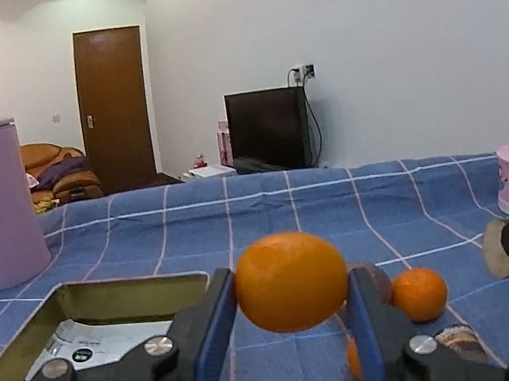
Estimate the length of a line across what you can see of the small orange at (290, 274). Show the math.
True size ≈ 3.3 cm
Edge pixels: (284, 233), (298, 330)
Size in the image = √((298 - 284)² + (330 - 233)²) = 98 px
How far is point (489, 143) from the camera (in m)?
1.101
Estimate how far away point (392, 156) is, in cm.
149.3
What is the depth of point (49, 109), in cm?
340.5
